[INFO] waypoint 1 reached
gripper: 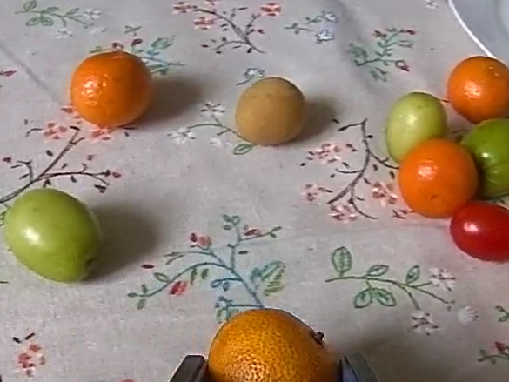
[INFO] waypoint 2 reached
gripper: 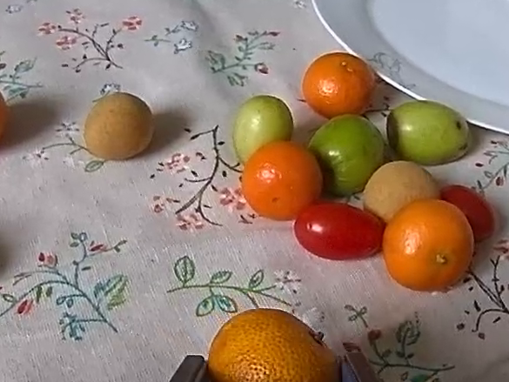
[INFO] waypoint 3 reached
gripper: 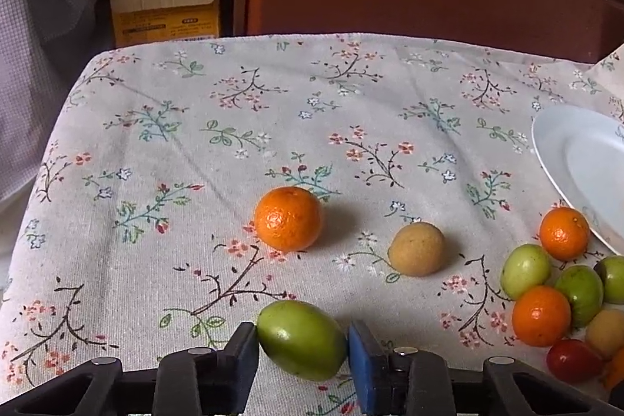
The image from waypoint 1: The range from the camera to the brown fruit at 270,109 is 9.8 inches.
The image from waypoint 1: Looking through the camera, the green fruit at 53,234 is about 7.6 inches away.
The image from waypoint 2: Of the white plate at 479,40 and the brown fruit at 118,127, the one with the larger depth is the white plate.
